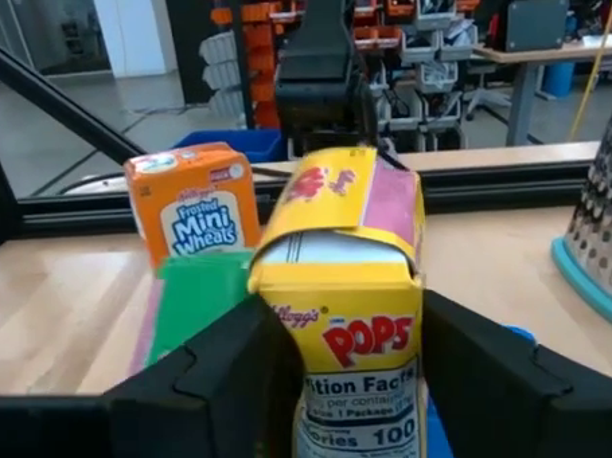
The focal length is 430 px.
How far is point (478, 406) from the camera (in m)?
0.074
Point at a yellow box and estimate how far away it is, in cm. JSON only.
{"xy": [334, 276], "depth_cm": 8.9}
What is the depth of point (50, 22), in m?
4.553
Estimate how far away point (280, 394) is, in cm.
9.8
